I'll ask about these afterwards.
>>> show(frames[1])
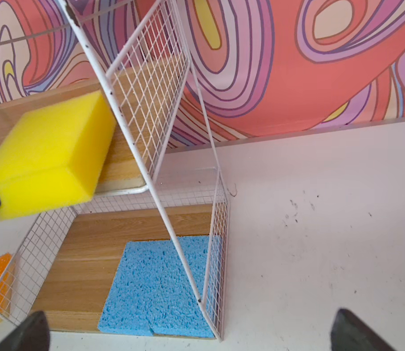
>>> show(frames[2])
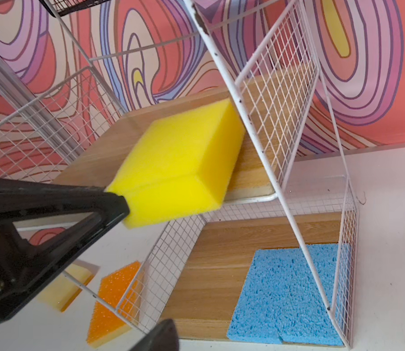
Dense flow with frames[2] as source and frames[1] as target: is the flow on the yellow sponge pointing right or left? Left
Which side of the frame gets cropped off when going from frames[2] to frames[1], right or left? Left
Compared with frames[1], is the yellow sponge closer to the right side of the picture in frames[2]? Yes
